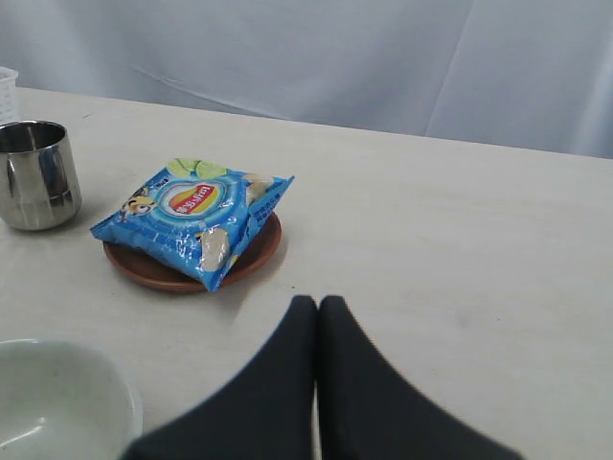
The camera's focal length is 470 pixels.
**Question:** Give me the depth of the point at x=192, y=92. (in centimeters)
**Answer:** The point at x=192, y=92 sits about 97 cm away.

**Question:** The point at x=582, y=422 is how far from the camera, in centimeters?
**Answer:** Somewhere near 31 cm.

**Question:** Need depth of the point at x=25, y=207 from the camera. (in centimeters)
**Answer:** It's about 42 cm away.

